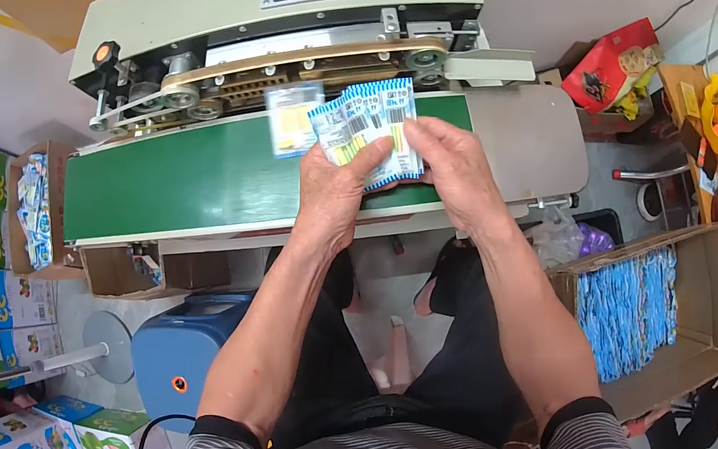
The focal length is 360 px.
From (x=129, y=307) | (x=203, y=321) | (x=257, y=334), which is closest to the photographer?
(x=257, y=334)

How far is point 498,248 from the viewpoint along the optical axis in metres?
0.32

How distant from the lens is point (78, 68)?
333 mm

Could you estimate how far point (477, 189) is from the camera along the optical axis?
31.3 cm

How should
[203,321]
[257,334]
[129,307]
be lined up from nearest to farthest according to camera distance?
[257,334]
[203,321]
[129,307]

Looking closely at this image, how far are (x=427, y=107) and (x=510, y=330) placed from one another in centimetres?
37.1

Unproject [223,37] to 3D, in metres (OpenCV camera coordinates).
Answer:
(-0.163, -0.217, 0.356)

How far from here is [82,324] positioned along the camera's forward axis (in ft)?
3.36

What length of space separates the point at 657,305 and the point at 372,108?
2.948 feet

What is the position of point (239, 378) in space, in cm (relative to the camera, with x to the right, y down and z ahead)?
(-11.5, 14.8, 30.5)

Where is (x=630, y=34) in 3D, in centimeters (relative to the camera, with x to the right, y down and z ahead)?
(73.7, -50.2, 65.0)

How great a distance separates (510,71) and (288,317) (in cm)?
38.8

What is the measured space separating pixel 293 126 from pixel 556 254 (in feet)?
2.33

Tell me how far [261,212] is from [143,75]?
23.8cm

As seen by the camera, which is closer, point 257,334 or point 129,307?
point 257,334

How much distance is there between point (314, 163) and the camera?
341mm

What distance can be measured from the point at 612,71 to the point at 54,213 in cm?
162.5

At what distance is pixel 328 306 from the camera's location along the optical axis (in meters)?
0.57

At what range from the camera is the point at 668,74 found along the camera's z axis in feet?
1.90

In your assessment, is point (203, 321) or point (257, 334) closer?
point (257, 334)

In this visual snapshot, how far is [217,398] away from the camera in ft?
0.99

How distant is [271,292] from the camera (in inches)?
12.74
